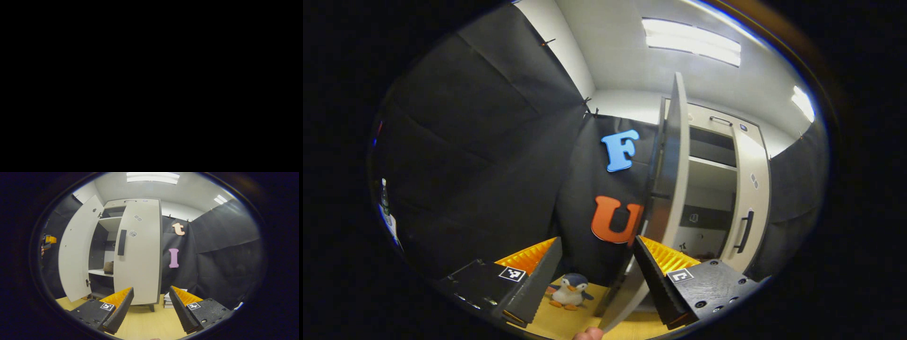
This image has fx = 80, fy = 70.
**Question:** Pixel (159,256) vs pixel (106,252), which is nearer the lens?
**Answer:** pixel (159,256)

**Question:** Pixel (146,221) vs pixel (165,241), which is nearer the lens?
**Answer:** pixel (146,221)

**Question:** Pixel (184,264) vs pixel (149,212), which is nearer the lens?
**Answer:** pixel (149,212)

